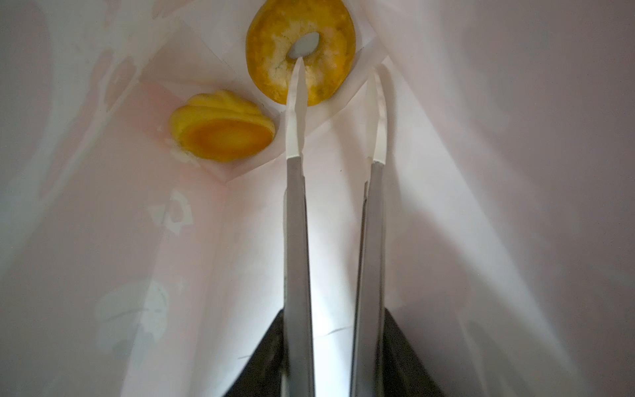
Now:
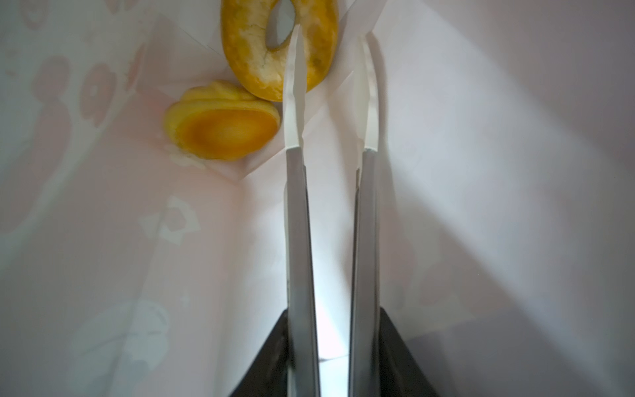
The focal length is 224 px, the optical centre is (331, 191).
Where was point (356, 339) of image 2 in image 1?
on the gripper
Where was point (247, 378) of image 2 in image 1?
on the gripper
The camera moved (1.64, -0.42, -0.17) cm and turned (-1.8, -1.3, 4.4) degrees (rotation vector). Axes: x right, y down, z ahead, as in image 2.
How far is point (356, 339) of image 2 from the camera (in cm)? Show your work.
Match in image 1: it moves with the camera, so can't triangulate
Depth by eye ≈ 7.6 cm
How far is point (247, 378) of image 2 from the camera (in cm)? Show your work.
Match in image 1: it moves with the camera, so can't triangulate
Depth by eye ≈ 5.9 cm
